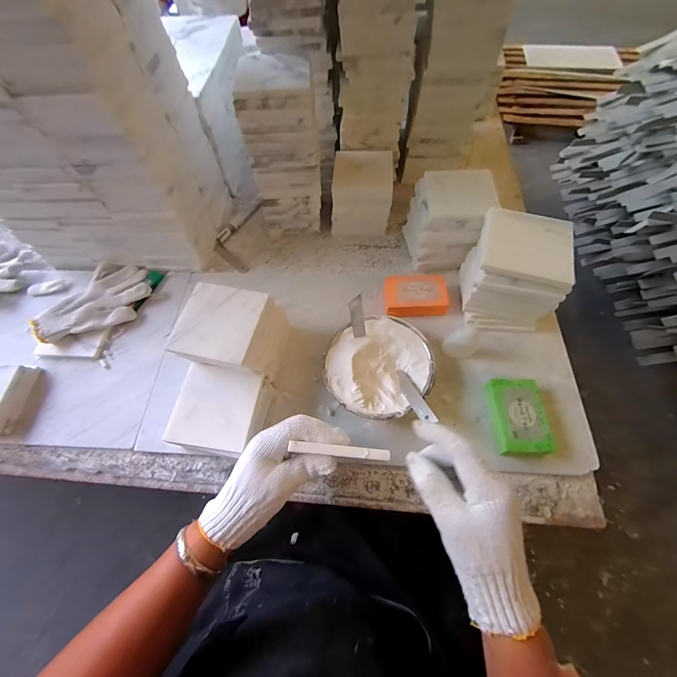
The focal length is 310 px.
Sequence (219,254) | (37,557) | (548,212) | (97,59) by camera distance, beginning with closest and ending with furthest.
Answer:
(97,59) → (219,254) → (37,557) → (548,212)

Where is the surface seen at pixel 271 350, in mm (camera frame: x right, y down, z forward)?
(-91, 16, 429)

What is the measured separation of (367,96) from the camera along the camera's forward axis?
502mm

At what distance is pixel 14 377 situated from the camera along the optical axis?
1.502 ft

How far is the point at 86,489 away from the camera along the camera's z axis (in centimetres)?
117.4

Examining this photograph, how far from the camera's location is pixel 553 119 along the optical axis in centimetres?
197.2

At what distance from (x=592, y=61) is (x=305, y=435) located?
286.6 centimetres

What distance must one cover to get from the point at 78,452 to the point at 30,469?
7.1 centimetres

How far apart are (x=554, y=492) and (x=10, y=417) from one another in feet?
2.432

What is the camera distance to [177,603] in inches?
11.04

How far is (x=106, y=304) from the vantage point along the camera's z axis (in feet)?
1.693

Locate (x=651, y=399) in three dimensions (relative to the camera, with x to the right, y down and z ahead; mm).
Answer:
(1263, 245, 1266)

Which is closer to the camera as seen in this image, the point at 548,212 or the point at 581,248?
the point at 581,248

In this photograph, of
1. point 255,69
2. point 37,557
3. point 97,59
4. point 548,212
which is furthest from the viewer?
point 548,212

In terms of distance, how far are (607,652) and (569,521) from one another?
1064mm

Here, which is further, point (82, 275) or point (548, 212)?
point (548, 212)

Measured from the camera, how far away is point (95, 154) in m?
0.395

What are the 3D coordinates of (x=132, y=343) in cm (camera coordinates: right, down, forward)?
(-33.5, 0.8, 51.0)

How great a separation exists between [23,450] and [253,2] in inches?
26.94

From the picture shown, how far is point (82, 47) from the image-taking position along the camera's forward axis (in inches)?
11.96

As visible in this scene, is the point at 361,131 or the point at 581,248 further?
the point at 581,248

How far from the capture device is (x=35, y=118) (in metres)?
0.363

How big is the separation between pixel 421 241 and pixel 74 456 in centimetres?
59.2
